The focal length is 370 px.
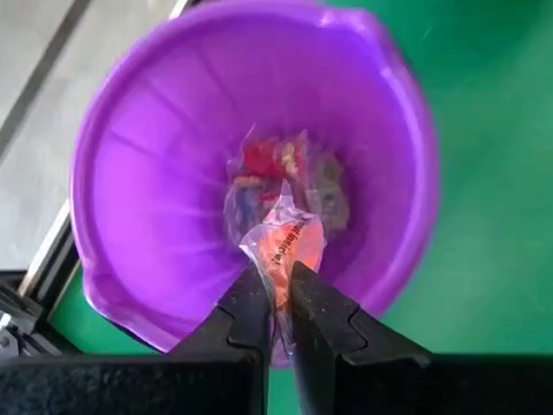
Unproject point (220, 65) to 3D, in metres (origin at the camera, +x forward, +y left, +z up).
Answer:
(0.204, 0.031, 0.078)

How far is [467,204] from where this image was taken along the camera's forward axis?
271 mm

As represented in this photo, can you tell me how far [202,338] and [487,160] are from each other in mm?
270

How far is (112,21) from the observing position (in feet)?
4.397

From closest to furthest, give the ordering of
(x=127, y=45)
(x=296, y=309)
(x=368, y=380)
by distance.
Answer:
(x=368, y=380)
(x=296, y=309)
(x=127, y=45)

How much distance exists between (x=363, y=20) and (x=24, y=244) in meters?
1.513

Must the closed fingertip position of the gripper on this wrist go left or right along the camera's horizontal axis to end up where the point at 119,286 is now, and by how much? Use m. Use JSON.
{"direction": "left", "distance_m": 0.073}

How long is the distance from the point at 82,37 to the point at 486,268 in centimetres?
156.7

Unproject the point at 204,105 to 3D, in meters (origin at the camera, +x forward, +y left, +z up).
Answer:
(0.231, 0.045, 0.064)

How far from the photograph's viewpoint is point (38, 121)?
4.444 feet

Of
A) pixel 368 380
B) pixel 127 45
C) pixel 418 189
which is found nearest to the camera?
pixel 368 380

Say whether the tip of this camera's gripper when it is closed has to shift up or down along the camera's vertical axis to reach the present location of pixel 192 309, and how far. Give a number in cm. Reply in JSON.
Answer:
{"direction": "down", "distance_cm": 3.2}

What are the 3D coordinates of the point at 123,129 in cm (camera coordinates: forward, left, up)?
(19.5, 8.2, 4.2)

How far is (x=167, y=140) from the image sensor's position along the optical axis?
228mm

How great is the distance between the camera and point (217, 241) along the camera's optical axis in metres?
0.283

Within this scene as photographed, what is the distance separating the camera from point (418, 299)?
269mm

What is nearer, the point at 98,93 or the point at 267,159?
the point at 98,93

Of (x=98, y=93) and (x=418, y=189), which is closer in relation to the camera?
(x=418, y=189)

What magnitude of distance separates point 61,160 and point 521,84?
55.79 inches

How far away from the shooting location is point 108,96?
18.1 cm

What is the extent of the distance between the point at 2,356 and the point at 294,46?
343 mm

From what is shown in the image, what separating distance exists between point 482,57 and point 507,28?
1.02 inches

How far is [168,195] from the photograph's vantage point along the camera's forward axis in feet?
0.799

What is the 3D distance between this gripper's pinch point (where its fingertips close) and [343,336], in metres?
0.047

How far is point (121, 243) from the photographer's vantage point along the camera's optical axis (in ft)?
0.613

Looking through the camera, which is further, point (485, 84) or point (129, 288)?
point (485, 84)

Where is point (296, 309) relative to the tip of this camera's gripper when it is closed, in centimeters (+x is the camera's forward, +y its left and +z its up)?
(-2.8, -0.4, -0.2)
